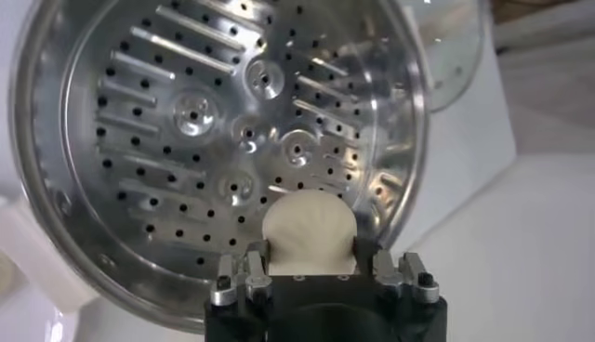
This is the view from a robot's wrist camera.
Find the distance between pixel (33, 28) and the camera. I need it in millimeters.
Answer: approximately 161 mm
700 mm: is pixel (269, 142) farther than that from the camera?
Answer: nope
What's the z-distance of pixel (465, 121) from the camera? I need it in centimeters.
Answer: approximately 59.7 cm
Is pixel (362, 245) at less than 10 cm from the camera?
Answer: nope
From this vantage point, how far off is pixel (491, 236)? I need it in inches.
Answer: approximately 21.1 in
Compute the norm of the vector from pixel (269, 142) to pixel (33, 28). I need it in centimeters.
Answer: approximately 18.0 cm
